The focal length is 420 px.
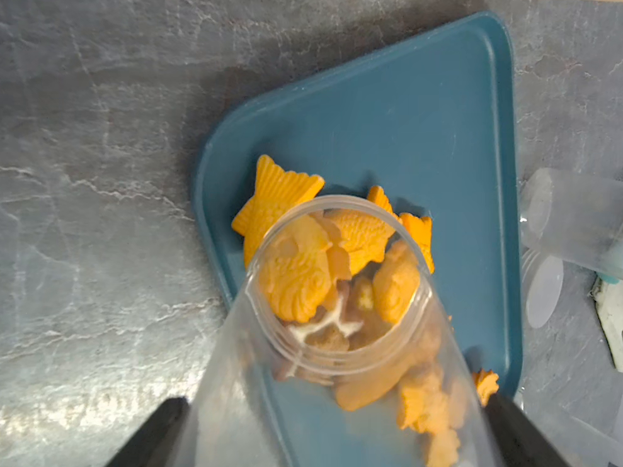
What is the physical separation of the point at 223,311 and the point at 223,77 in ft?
0.306

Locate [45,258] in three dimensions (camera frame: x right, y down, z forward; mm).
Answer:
(-87, 7, 144)

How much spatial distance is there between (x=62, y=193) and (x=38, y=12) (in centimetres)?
5.3

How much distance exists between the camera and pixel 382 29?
0.666 ft

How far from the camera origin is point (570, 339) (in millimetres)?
474

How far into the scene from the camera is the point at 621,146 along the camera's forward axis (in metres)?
0.444

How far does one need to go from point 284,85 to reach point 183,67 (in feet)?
0.124

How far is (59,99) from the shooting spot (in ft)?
0.436

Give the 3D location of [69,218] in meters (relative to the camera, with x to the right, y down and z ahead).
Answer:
(-0.080, -0.006, 0.145)

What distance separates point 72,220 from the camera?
14.5cm

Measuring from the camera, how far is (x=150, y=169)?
0.510 feet

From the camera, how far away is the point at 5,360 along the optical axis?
0.146m

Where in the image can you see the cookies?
(291, 280)

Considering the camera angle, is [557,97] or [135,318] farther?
[557,97]

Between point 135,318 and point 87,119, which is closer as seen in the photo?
point 87,119

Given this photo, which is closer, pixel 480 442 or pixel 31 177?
pixel 480 442

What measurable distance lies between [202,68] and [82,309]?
0.092 metres

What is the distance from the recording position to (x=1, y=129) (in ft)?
0.416
